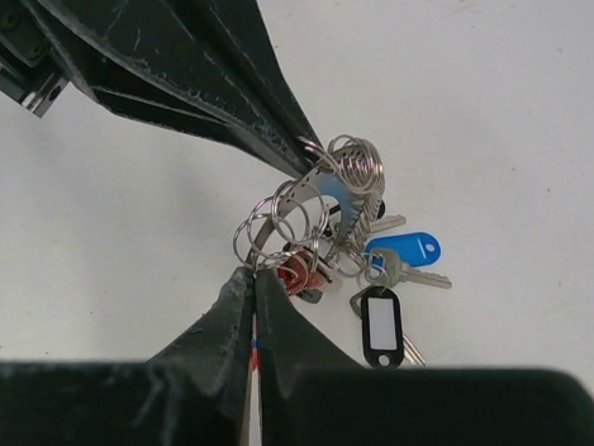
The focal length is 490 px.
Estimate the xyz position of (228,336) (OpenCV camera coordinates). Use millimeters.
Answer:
(-13, 21, 91)

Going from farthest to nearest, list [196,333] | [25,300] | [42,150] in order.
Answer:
[42,150]
[25,300]
[196,333]

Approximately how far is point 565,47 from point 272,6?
0.878 ft

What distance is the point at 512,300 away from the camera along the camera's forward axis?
30.5 centimetres

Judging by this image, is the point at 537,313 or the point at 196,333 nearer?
the point at 196,333

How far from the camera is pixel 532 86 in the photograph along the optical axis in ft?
1.390

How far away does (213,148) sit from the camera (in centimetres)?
34.2

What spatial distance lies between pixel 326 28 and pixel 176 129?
0.301m

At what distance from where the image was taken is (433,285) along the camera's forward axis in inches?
11.92

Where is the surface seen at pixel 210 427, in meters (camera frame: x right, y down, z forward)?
(-0.008, 0.019, 0.046)

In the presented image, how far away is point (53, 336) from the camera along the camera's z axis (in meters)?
0.254

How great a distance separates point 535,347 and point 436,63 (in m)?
0.247

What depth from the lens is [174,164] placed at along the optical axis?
0.330 metres

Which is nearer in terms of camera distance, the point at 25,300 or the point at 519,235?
the point at 25,300

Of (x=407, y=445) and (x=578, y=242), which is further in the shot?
(x=578, y=242)

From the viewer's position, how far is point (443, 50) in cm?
43.8

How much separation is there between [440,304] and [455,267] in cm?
2.9

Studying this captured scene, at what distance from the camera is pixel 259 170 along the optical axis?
0.336 meters

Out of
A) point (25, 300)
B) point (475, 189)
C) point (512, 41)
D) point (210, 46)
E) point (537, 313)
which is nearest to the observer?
point (210, 46)

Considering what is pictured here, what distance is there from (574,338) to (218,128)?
246 millimetres

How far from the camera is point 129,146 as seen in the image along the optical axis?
334 millimetres

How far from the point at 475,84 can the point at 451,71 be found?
22 millimetres

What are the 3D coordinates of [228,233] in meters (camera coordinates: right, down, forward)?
(-0.043, 0.007, 0.305)
